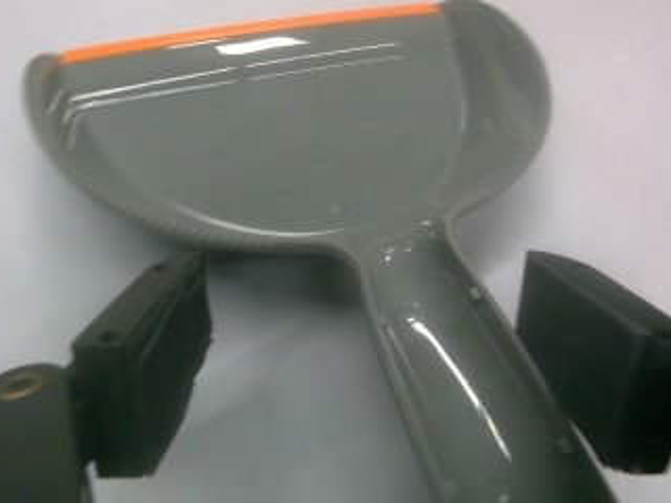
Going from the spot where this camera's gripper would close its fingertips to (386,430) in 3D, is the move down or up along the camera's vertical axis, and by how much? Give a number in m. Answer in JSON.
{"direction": "down", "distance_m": 0.042}

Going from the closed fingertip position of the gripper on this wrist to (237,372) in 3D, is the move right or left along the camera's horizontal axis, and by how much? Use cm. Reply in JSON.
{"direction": "left", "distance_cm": 3.4}

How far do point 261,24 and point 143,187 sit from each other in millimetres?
99

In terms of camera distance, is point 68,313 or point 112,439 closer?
point 112,439

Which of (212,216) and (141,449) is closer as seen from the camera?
(141,449)

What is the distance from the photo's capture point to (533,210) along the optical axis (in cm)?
16.6

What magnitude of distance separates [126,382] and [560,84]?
216 millimetres

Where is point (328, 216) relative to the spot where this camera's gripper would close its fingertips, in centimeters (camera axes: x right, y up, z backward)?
(-0.9, 1.8, -3.7)

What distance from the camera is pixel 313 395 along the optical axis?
12.6 centimetres

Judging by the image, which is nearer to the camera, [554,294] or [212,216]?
[554,294]

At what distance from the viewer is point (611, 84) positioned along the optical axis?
0.684 feet

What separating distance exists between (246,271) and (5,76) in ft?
0.480

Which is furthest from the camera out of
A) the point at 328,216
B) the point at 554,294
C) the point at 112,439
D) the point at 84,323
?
the point at 328,216

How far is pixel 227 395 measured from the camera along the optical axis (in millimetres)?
124

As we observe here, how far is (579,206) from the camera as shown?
0.555 feet

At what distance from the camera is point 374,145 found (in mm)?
171

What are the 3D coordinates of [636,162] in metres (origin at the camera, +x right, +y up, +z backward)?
(0.119, 0.035, -0.183)

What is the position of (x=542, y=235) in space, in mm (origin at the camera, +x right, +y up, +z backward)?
(72, 5, -161)

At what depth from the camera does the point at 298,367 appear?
12.9cm

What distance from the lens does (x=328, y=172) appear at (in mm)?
165

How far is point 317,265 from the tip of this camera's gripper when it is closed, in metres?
0.031

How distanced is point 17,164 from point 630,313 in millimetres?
190

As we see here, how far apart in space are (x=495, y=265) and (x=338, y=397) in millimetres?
69

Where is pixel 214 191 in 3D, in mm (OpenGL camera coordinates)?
(-42, 21, -156)

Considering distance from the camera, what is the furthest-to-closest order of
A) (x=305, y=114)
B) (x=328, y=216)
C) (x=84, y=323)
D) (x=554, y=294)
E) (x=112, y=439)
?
(x=305, y=114) > (x=328, y=216) > (x=84, y=323) > (x=554, y=294) > (x=112, y=439)

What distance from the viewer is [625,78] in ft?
0.694

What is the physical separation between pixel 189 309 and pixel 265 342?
53 millimetres
